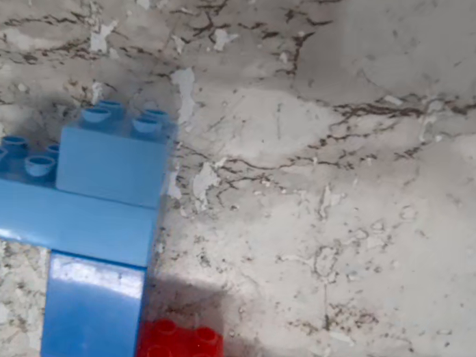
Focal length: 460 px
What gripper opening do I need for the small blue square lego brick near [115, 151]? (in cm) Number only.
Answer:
3.3
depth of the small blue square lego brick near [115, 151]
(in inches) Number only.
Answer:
5.4
